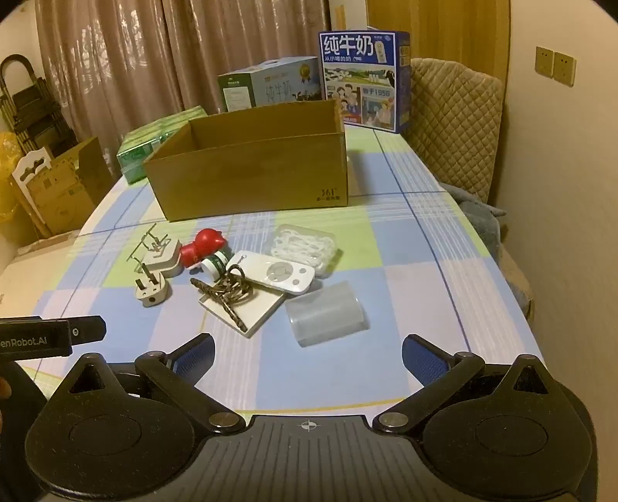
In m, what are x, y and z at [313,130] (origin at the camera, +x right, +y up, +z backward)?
(0.011, 0.290, -0.563)

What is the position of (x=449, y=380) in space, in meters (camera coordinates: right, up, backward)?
(0.040, -0.032, -0.070)

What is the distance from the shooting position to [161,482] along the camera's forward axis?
0.035 meters

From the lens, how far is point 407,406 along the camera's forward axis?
0.062 metres

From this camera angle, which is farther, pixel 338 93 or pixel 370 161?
pixel 338 93

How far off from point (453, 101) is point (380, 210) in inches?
22.47

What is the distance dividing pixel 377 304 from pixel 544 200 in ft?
2.484

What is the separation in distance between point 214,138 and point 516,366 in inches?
26.04

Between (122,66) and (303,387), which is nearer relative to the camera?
(303,387)

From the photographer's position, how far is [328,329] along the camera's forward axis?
290mm

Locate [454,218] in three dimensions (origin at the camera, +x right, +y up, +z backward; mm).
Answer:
(233, 78, -418)

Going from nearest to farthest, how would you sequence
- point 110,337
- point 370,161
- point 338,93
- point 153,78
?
point 110,337
point 370,161
point 338,93
point 153,78

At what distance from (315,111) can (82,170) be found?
44.41 inches

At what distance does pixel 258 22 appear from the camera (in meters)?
1.107

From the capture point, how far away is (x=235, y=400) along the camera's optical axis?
0.844ft

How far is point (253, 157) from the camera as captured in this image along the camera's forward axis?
15.76 inches

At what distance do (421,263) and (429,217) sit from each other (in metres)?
0.107

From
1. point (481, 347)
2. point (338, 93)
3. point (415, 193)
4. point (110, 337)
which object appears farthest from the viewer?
point (338, 93)

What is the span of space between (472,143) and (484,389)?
0.946 meters

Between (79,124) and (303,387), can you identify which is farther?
(79,124)

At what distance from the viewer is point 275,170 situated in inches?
16.42

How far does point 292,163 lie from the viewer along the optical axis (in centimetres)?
40.8

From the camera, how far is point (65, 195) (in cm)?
97.9
